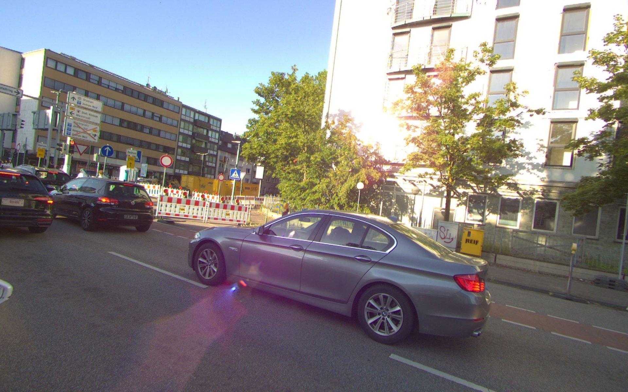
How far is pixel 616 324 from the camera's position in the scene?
6592 millimetres

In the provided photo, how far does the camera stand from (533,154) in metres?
16.7

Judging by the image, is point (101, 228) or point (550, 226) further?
point (550, 226)

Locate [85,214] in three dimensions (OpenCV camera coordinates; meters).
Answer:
(-6.36, 0.26, 8.91)

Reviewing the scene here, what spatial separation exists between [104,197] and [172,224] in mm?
4601

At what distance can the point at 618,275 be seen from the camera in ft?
35.1

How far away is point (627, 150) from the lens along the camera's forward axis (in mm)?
12131

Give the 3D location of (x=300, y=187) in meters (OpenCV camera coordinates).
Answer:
(-0.89, -0.97, 18.67)

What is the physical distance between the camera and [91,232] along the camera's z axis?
8.95m

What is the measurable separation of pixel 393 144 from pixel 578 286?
1510 cm

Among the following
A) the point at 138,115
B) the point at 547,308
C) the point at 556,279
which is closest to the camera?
the point at 547,308

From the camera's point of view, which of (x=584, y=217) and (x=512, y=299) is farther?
(x=584, y=217)

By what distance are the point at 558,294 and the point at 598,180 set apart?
741cm

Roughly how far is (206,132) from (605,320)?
77.6m

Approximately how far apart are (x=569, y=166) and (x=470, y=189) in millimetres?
5921

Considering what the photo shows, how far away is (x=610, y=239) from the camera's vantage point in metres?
15.1

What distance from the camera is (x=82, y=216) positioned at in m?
9.07

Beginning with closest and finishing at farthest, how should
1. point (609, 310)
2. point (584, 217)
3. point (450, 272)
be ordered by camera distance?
point (450, 272)
point (609, 310)
point (584, 217)

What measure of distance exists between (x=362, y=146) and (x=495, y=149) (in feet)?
33.9

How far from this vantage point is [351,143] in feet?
57.7

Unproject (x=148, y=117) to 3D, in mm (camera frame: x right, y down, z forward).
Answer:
(-32157, -16241, 62258)

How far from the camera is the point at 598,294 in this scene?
9.33 meters

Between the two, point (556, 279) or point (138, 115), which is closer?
point (556, 279)
